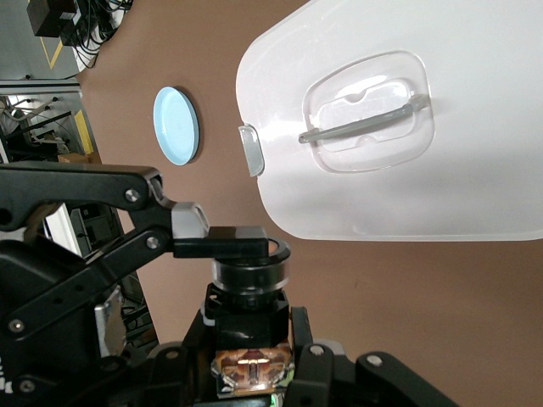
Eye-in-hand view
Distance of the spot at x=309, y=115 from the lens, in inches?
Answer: Approximately 13.6 in
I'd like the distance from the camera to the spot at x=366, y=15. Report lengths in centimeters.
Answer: Approximately 27.5 cm
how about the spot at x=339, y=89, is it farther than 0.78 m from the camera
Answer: No
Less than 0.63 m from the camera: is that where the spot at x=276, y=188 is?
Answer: Yes
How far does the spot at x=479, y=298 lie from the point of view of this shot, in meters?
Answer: Approximately 0.416 m
